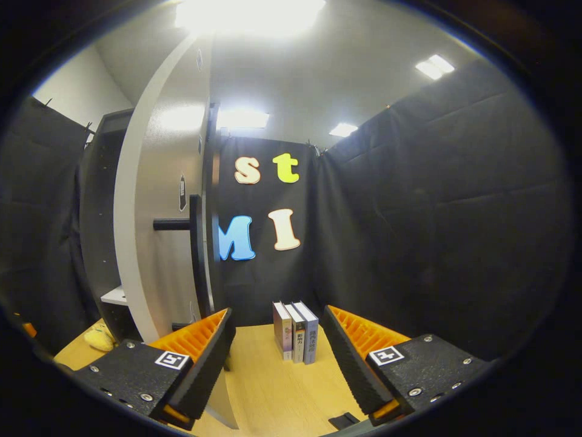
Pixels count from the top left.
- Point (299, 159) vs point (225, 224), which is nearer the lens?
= point (225, 224)
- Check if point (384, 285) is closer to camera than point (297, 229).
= yes
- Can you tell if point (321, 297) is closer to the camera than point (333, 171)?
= yes
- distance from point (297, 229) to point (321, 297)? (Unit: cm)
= 51
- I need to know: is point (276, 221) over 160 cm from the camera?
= no
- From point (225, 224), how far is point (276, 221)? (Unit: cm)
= 31
